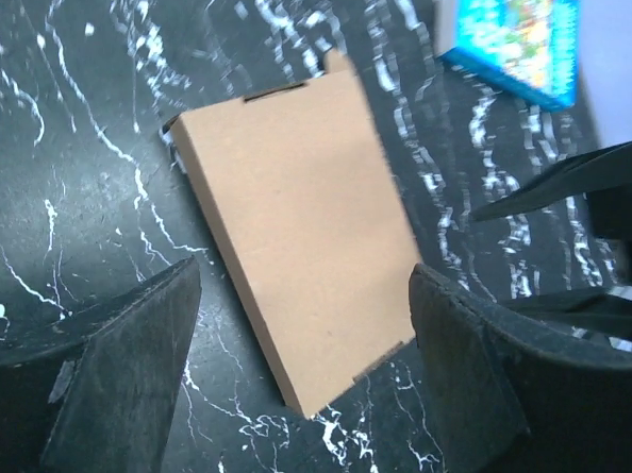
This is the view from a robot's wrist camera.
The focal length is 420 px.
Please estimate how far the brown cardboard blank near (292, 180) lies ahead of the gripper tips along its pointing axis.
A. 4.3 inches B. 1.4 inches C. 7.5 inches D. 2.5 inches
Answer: A. 4.3 inches
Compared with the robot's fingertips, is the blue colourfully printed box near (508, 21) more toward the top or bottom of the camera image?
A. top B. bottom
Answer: A. top
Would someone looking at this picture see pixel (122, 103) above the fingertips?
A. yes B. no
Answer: A. yes
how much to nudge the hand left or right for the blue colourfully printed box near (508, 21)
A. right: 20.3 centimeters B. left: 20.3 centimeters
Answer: A. right: 20.3 centimeters
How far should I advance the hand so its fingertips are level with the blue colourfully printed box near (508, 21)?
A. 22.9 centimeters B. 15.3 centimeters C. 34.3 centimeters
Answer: C. 34.3 centimeters
